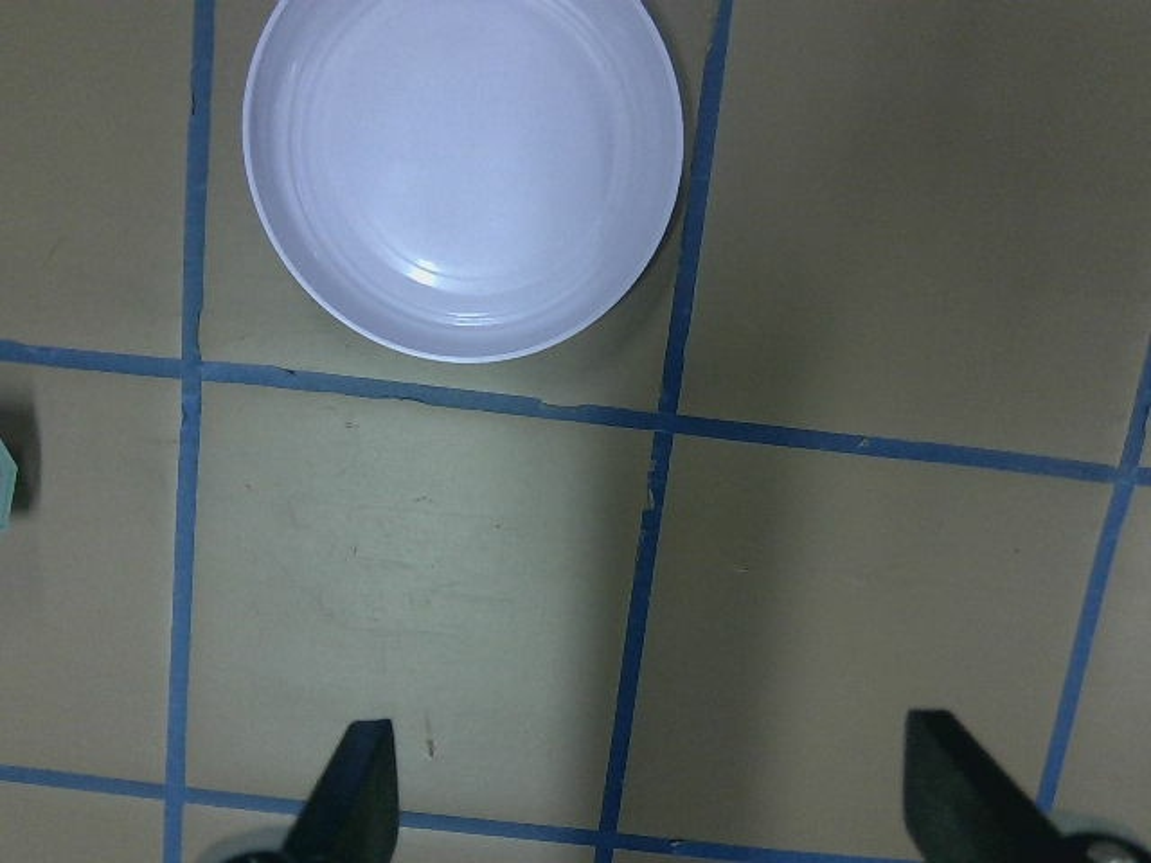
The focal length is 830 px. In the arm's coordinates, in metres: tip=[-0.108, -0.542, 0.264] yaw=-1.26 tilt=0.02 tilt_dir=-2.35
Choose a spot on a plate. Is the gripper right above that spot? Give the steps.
Plate: pixel (464, 162)
Spot straight below the gripper: (602, 474)
Gap right in the image ≈ -0.063 m
Gap up in the image ≈ 0.157 m
Image right, in the arm's axes = (cos(yaw), sin(yaw)) = (cos(-1.26), sin(-1.26)) = (0.306, -0.952)
Image up, in the arm's axes = (-sin(yaw), cos(yaw)) = (0.952, 0.306)
Move = gap right · image right + gap up · image up = -0.063 · (0.306, -0.952) + 0.157 · (0.952, 0.306) = (0.130, 0.108) m
New position = tip + move = (-0.108, -0.542) + (0.130, 0.108) = (0.022, -0.434) m
Distance to move = √(0.130² + 0.108²) = 0.169 m
Lined up (within 0.02 m)? 0.169 ≥ 0.02, so no
